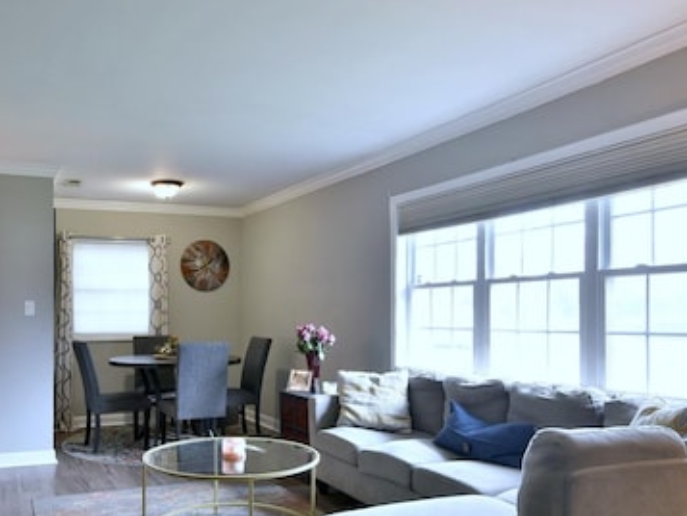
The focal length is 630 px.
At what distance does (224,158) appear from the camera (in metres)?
4.96

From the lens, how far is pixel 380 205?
16.4 feet

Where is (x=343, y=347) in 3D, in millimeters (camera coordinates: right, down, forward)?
(-14, 759, 5340)

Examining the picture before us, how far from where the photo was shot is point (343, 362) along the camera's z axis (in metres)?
5.32

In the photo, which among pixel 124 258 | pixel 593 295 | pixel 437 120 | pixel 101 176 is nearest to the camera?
pixel 593 295

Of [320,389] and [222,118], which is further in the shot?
[320,389]

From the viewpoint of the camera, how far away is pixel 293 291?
20.2ft

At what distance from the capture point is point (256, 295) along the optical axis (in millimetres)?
6937

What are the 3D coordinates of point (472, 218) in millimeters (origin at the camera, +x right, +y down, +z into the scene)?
(768, -230, 4110)

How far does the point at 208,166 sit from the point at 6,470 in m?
2.90

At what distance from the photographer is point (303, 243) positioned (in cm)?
604

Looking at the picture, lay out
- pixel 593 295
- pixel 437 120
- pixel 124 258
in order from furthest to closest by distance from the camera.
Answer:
pixel 124 258 > pixel 437 120 > pixel 593 295

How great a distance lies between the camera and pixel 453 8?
8.92 feet

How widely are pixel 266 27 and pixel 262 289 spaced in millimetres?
4286

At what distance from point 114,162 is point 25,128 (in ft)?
3.46

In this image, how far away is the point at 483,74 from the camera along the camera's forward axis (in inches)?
136

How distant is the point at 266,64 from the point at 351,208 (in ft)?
7.56

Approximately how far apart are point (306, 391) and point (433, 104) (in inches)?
89.2

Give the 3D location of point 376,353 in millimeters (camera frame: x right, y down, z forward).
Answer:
(236, 741, 4922)

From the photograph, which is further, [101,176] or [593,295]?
[101,176]

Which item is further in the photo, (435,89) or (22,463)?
(22,463)

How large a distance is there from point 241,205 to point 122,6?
4.61 metres

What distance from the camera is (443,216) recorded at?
434 cm
